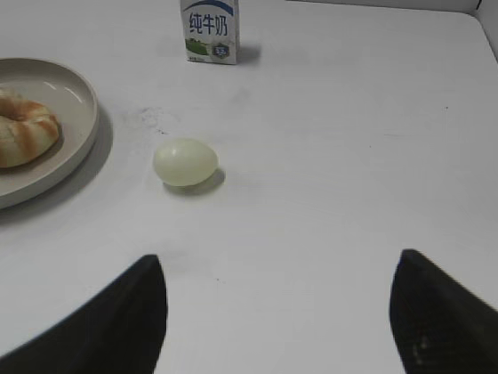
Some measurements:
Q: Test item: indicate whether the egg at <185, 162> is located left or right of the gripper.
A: Left
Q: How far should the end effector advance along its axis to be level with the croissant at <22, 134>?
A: Roughly 29.3 centimetres
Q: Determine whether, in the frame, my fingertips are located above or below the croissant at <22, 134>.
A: Below
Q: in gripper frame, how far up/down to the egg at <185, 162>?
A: Down 5.3 centimetres
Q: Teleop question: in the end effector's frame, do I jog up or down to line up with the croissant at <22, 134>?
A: Down
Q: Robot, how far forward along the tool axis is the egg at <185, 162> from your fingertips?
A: Roughly 25.1 centimetres
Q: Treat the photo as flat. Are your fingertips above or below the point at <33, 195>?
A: Below
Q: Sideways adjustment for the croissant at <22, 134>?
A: Left 23.0 centimetres
